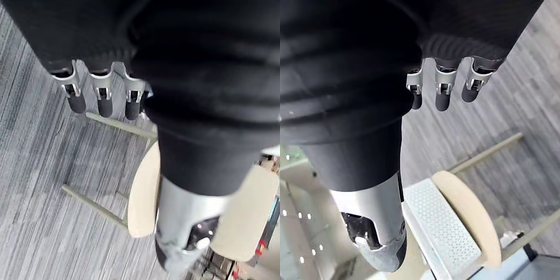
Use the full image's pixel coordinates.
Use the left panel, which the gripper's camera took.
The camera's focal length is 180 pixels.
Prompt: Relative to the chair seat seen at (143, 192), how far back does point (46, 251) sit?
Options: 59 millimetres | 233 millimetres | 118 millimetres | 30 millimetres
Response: 233 millimetres

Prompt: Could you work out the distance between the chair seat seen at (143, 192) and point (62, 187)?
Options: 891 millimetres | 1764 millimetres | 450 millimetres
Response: 450 millimetres

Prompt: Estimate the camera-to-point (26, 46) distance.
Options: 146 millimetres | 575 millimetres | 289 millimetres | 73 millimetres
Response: 575 millimetres

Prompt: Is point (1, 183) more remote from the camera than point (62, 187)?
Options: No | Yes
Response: No

